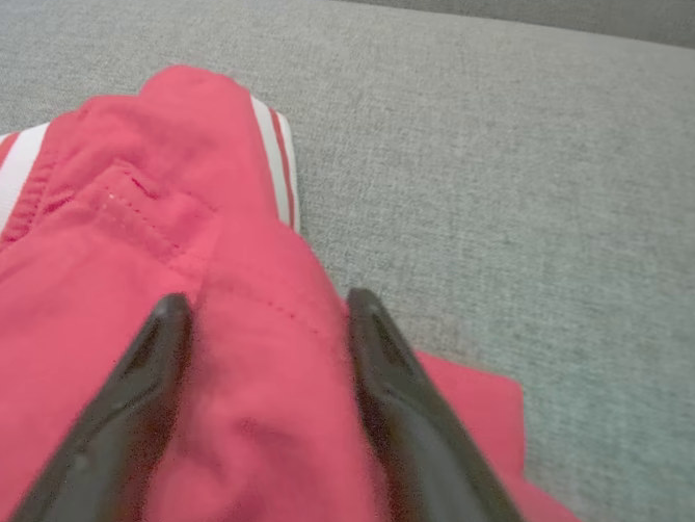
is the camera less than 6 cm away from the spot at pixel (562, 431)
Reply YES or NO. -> NO
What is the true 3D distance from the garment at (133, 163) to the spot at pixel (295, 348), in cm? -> 7.5 cm
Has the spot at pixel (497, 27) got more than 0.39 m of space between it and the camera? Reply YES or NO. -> NO
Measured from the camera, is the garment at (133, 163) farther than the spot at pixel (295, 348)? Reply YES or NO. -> YES
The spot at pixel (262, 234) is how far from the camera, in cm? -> 12.2 cm
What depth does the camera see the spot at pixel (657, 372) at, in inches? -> 5.3 in
